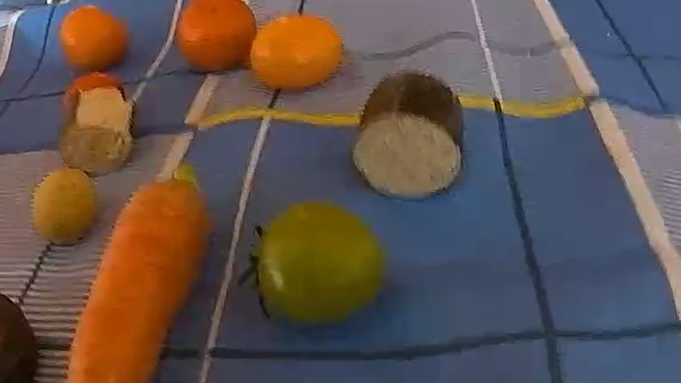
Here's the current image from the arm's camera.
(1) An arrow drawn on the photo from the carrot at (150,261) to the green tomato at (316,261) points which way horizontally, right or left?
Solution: Right
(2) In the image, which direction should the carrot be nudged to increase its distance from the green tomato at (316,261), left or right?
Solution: Left
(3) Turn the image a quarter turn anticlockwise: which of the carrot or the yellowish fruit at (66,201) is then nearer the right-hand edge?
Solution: The carrot
